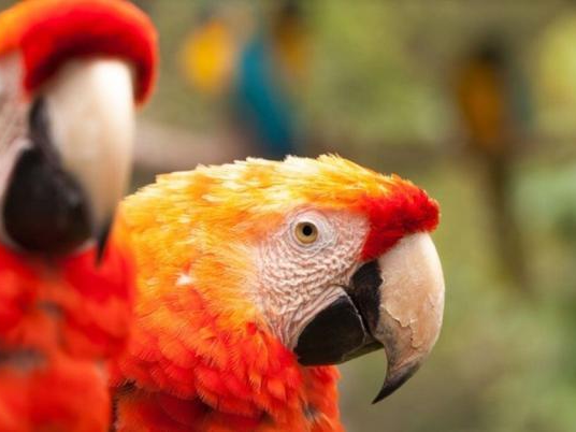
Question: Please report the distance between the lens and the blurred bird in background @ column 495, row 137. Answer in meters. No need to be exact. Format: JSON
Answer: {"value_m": 4.7}

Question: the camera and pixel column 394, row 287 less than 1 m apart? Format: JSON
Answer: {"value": false}

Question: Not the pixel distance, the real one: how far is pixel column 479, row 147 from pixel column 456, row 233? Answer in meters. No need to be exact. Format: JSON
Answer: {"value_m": 0.6}

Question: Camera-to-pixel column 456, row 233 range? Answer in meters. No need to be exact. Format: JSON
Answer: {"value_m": 5.1}

